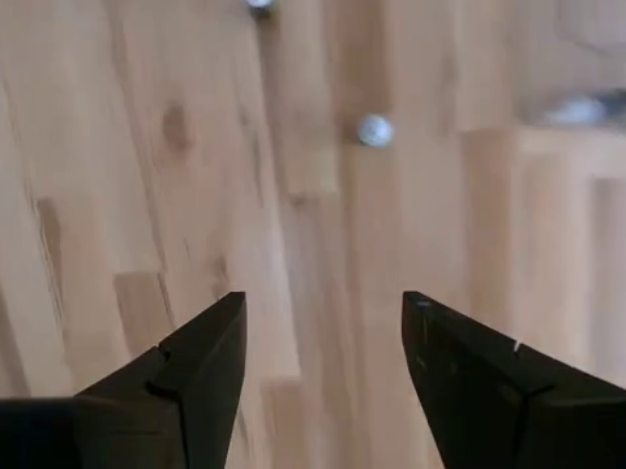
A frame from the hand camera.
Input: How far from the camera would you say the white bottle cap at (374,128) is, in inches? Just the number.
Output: 10.0
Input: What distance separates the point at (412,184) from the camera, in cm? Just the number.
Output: 30.3
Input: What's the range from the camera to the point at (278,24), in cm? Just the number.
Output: 27.8
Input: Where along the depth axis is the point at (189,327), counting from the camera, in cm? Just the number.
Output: 8.1
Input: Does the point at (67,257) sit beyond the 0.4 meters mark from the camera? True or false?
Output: false
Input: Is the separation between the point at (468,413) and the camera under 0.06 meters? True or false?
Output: false
